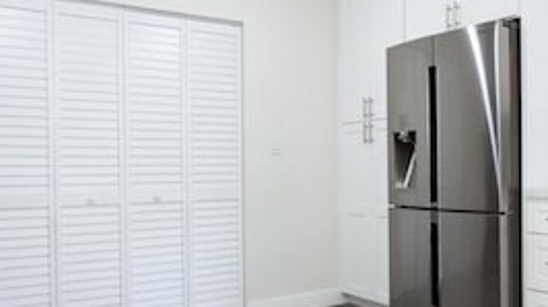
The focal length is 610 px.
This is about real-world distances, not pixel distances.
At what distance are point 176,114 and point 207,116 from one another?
0.22 metres

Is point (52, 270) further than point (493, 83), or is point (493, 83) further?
point (52, 270)

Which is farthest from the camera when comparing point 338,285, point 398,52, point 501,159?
point 338,285

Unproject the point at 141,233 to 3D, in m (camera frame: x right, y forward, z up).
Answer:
(-0.83, 4.19, -0.53)

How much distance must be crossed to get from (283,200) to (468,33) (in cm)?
197

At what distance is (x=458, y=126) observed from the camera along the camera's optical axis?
11.0ft

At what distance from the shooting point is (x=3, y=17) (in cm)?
392

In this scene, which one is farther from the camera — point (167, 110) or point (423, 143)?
point (167, 110)

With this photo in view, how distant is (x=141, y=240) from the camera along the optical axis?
4186 mm

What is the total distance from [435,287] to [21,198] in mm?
2498

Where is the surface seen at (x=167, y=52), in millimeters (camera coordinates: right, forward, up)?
(-676, 4328, 679)

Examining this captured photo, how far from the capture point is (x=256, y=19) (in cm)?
461

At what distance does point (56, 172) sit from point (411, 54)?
228cm

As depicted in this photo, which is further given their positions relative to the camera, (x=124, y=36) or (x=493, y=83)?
(x=124, y=36)

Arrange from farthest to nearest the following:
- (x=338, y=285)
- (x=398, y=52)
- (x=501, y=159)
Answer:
(x=338, y=285) > (x=398, y=52) > (x=501, y=159)

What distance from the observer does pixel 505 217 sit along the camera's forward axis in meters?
3.08

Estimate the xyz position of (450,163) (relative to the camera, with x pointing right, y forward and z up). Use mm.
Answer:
(1034, 3402, -60)

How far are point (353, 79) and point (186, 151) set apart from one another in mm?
1346

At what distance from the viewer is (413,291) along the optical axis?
3674mm

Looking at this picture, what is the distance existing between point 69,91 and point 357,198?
2058 millimetres

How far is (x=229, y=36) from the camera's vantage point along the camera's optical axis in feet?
14.9

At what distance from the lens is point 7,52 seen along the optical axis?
3.91 metres

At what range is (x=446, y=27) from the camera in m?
3.62
